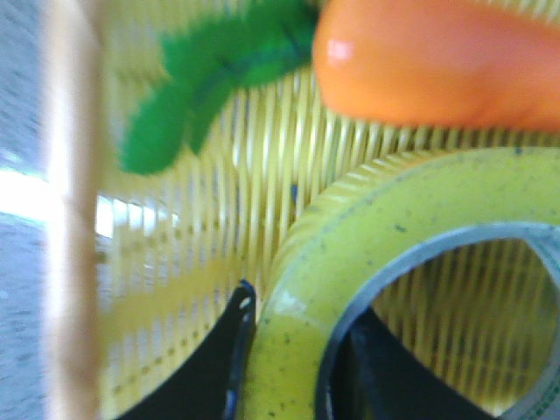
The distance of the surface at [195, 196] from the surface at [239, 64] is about 4.7cm.
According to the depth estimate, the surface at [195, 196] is 14.8cm from the camera.
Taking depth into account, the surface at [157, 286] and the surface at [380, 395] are 9.1cm apart.
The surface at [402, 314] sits 17.1cm from the camera.
